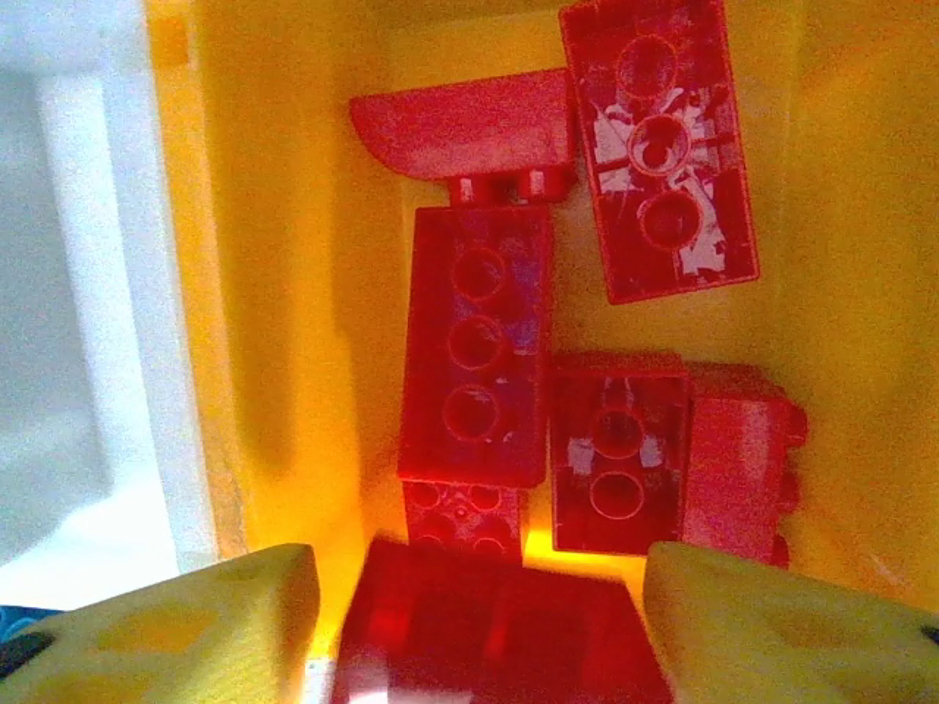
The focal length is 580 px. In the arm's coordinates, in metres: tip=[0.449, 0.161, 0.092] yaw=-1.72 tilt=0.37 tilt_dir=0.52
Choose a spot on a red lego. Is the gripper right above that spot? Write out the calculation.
Red lego: at (650, 62)
Spot straight below the gripper: (513, 495)
Error right in the image ≈ 0.026 m
Error up in the image ≈ 0.086 m
Image right, in the arm's axes = (cos(yaw), sin(yaw)) = (cos(-1.72), sin(-1.72)) = (-0.149, -0.989)
Image up, in the arm's axes = (-sin(yaw), cos(yaw)) = (0.989, -0.149)
Move = error right × image right + error up × image up = 0.026 × (-0.149, -0.989) + 0.086 × (0.989, -0.149) = (0.081, -0.039) m
Goal = tip + move = (0.449, 0.161) + (0.081, -0.039) = (0.530, 0.122) m
Distance to move = √(0.081² + (-0.039)²) = 0.090 m
Lined up (within 0.02 m)? 0.090 ≥ 0.02, so no
